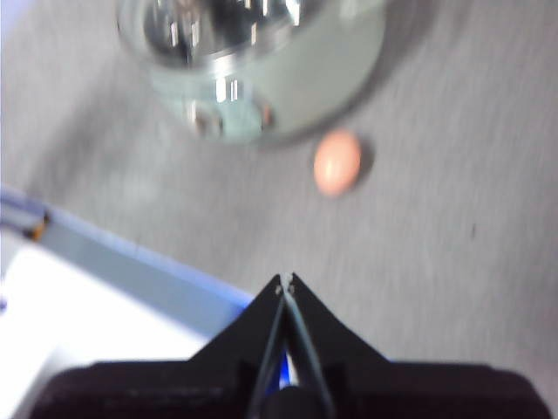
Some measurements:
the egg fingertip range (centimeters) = 24.2
